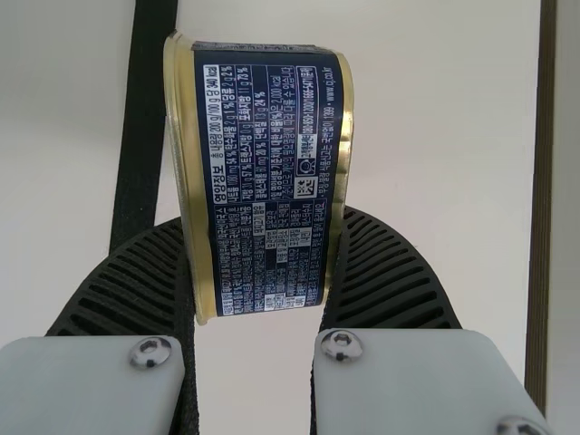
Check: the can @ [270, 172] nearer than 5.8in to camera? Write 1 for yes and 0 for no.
1
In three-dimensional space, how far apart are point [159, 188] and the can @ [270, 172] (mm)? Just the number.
156
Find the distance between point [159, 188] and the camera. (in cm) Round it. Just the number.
22
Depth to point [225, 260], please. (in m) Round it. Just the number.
0.10
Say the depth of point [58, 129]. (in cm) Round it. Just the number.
21
